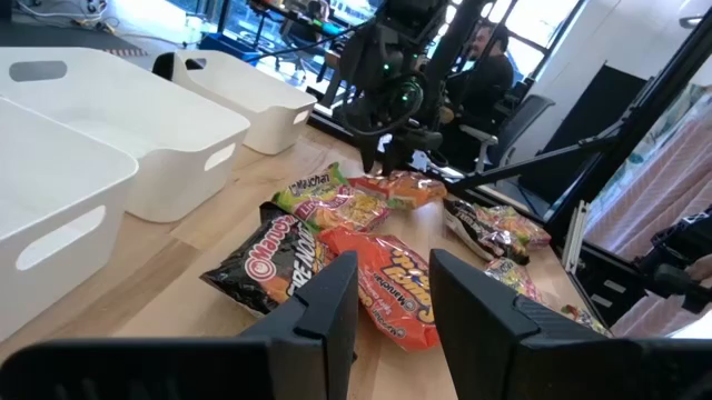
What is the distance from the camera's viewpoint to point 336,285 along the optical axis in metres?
0.079

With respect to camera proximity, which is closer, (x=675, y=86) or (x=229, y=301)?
(x=229, y=301)

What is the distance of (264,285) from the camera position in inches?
10.22

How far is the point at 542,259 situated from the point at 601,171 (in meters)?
0.224

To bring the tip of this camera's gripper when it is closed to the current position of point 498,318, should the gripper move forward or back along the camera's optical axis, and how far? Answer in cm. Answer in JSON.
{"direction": "back", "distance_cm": 4.5}

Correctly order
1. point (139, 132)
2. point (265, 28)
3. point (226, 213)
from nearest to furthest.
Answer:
point (226, 213) < point (139, 132) < point (265, 28)

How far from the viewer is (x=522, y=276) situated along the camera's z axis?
439mm

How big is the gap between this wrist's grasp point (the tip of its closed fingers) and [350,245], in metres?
0.227

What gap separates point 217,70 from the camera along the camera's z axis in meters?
0.614

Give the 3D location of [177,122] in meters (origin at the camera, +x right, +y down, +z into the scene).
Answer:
(-0.210, -0.094, 0.413)

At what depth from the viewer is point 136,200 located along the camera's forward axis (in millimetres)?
305

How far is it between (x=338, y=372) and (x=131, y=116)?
45.4 cm

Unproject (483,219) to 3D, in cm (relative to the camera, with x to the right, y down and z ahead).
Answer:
(20.3, 2.5, 58.8)

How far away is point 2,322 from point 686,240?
1.019 metres

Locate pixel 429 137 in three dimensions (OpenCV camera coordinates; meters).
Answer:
(0.098, -0.093, 0.499)

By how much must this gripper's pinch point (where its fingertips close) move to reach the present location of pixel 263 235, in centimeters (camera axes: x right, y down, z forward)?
(-9.0, 0.7, 19.1)

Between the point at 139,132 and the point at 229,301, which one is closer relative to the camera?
the point at 229,301

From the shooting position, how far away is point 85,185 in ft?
0.864

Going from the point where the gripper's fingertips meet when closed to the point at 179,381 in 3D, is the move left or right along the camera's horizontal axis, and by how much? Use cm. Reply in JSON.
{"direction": "left", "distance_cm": 2.8}

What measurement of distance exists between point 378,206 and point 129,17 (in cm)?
514.2

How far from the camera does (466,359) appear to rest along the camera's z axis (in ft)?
0.254

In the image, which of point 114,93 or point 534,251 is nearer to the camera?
point 114,93

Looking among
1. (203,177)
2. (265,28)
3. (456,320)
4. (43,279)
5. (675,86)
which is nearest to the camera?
(456,320)

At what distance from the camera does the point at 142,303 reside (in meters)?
0.252

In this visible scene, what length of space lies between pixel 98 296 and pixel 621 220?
3965 millimetres

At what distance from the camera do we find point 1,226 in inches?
9.95

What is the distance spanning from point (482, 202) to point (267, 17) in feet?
16.715
